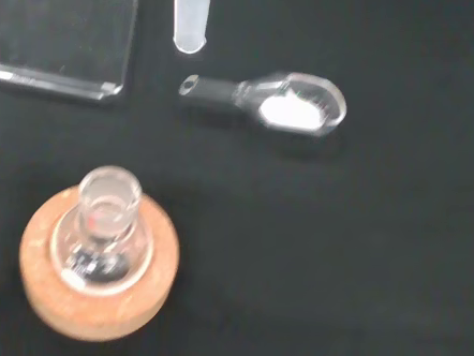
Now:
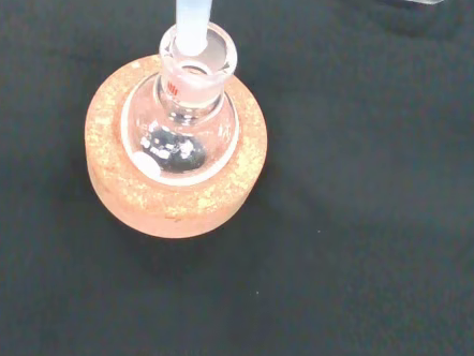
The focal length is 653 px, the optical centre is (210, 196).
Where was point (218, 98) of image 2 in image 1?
[129, 225]
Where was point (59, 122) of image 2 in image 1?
[1, 242]
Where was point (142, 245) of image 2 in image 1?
[71, 348]
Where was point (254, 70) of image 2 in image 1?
[172, 191]
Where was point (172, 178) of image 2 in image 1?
[95, 290]
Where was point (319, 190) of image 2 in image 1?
[227, 293]
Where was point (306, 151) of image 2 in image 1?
[216, 260]
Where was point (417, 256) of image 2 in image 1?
[312, 349]
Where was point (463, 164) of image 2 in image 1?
[350, 268]
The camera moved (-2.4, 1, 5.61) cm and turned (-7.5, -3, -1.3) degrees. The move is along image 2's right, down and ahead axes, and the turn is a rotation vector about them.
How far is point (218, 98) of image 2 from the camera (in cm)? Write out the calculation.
Match in image 1: (129, 225)
Lens distortion: small
Corrected for the turn = (129, 225) rotated by (7.5, 3, 1.3) degrees = (164, 138)
Parallax in x = 164 − 218 = -54 px
Pixels from centre = 164 − 210 = -46 px
Depth = (focal length × move right − pixels from centre × move ahead) ÷ parallax = (653 × (-2.4) − (-46) × 5.61) ÷ (-54) = (-1567.2 − (-258.06)) ÷ (-54) = -1309.14 ÷ (-54) = 24.2 cm
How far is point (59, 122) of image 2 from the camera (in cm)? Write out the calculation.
Match in image 1: (1, 242)
Lens distortion: small
Corrected for the turn = (1, 242) rotated by (7.5, 3, 1.3) degrees = (38, 152)
Parallax in y = 152 − 122 = 30 px
Pixels from centre = 152 − 196 = -44 px
Depth = (focal length × move down − pixels from centre × move ahead) ÷ parallax = (653 × 1 − (-44) × 5.61) ÷ 30 = (653 − (-246.84)) ÷ 30 = 899.84 ÷ 30 = 30.0 cm
